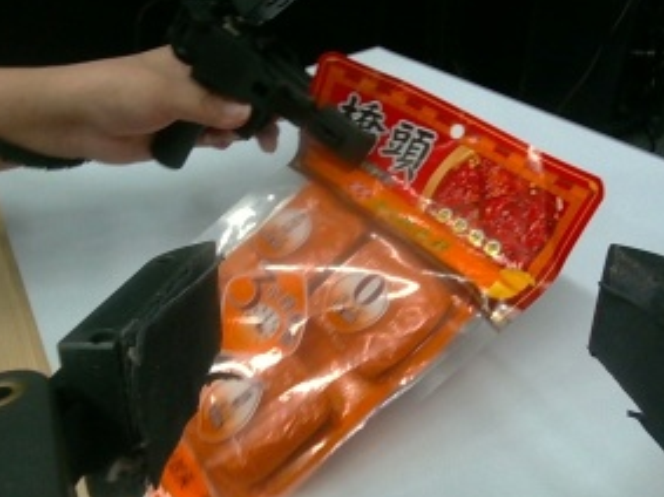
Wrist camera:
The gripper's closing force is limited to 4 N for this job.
So is the bag at (x=350, y=310) further from the camera than 60 centimetres, would you say? True or false? false
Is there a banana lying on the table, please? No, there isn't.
So is the spot at pixel (x=519, y=59) further from the camera than 82 centimetres, would you say? True or false? true
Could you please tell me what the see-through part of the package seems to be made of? It seems to be made of clear, shiny plastic.
dist the spot at pixel (x=580, y=144) to the bag at (x=350, y=310)? No need to be exact. Tell me briefly. Roughly 34 centimetres in a straight line.
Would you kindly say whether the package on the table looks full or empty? It looks full, with orange packets inside.
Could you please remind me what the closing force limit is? 4 N.
Find the distance between the spot at pixel (x=529, y=132) and the spot at pixel (x=407, y=331). No need to be exact. Tell me briefly. Close to 34 centimetres.
